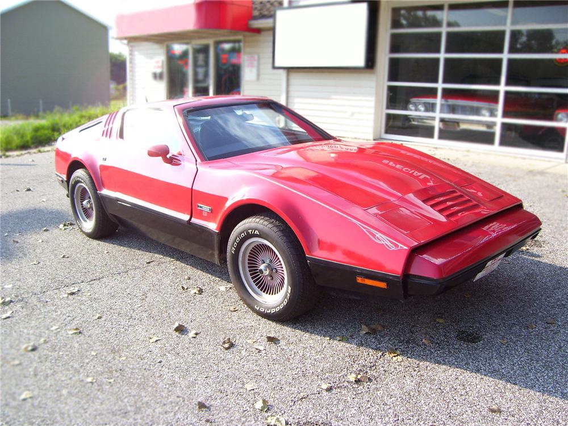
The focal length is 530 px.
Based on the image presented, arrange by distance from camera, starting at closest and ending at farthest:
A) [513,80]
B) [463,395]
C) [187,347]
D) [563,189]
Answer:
1. [463,395]
2. [187,347]
3. [563,189]
4. [513,80]

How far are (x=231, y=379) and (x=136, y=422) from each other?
604 millimetres

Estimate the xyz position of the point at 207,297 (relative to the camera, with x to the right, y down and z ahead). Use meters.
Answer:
(-0.60, 0.66, 4.13)

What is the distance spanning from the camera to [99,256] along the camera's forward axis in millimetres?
5051

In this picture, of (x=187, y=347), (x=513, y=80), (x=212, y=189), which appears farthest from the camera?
(x=513, y=80)

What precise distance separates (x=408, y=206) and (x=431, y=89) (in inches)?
357

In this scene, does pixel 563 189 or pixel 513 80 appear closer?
pixel 563 189

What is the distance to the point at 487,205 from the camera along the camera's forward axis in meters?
3.81

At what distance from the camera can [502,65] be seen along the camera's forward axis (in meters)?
10.5

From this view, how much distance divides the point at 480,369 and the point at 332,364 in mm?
868

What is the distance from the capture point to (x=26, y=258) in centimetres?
494

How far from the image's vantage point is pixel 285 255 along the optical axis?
343cm

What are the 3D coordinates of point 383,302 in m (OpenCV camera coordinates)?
(0.67, 0.61, 3.60)

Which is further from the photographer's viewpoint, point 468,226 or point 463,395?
point 468,226

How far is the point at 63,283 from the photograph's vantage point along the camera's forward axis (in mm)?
4340

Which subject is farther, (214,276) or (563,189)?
(563,189)

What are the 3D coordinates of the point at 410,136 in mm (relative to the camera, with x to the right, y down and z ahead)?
(2920, -1770, 12156)

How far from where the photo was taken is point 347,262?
3207 mm

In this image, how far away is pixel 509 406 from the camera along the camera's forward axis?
9.05 feet

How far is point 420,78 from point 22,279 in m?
9.77

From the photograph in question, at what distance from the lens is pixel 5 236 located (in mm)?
5629

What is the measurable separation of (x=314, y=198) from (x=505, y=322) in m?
1.62

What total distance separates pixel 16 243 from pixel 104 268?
4.21ft
